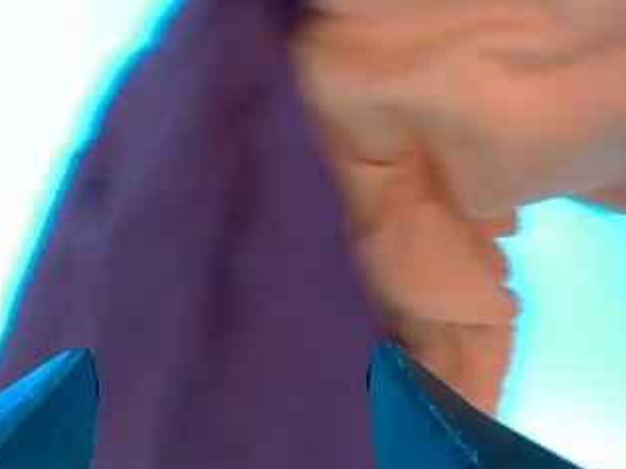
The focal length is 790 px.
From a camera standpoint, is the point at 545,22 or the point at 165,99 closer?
the point at 545,22

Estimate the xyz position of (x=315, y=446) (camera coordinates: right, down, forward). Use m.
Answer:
(0.001, 0.079, 0.290)

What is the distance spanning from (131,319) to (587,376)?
17.8 centimetres

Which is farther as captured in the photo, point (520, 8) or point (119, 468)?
point (119, 468)

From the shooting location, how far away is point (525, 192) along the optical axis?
0.270m

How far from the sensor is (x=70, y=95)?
0.331m

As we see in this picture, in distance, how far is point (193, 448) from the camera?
28.0cm

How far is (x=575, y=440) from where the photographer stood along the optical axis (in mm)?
312

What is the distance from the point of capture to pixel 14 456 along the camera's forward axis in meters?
0.095

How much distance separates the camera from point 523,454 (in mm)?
92

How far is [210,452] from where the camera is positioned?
0.282 metres

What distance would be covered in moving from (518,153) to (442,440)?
0.171 meters

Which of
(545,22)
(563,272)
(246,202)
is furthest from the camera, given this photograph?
(563,272)

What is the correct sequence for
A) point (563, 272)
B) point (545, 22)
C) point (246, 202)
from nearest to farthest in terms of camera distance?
point (545, 22)
point (246, 202)
point (563, 272)

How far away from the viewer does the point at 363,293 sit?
0.953 ft

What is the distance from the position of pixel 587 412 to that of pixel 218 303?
153 millimetres

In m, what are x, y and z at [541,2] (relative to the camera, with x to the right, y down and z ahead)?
(0.068, -0.069, 0.241)

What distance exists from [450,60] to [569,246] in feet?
0.337

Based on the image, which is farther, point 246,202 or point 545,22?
point 246,202

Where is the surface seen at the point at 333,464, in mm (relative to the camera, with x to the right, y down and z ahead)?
(8, 86, 291)

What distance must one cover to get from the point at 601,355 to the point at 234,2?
0.636ft

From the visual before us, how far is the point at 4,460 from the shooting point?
3.62 inches
